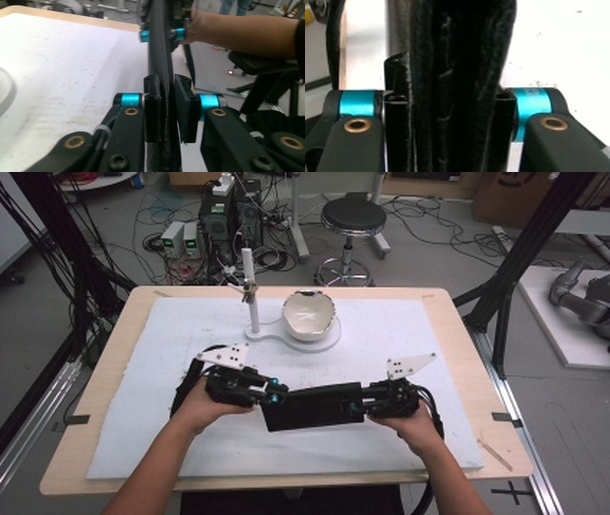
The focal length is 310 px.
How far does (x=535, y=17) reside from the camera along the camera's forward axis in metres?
0.346

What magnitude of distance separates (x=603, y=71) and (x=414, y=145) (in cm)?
21.6

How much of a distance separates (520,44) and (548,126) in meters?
0.244

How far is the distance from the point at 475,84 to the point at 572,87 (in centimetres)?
19.8

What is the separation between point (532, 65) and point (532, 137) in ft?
0.708

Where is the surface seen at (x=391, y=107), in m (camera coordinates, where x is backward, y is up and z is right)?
(-0.084, -0.006, -0.018)

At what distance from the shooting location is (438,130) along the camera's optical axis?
7.9 centimetres

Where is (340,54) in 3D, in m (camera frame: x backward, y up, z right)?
(-0.399, 0.043, -0.158)

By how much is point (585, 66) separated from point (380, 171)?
24.4 centimetres

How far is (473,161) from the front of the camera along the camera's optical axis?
0.269 ft

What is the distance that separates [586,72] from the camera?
0.868ft

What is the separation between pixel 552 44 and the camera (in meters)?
0.303

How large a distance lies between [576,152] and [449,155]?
1.18 inches

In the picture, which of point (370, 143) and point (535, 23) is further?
point (535, 23)

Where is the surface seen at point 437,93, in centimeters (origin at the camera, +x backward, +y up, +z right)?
(-7.6, -0.2, -0.5)

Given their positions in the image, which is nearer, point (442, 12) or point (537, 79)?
point (442, 12)

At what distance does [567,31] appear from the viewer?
0.314 m

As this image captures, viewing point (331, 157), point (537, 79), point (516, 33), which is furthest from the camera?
point (516, 33)

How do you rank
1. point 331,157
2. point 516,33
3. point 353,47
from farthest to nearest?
1. point 353,47
2. point 516,33
3. point 331,157

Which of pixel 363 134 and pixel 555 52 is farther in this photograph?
pixel 555 52

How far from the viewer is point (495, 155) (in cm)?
9.5

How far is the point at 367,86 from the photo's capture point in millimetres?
323

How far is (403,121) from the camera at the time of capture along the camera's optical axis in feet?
0.281
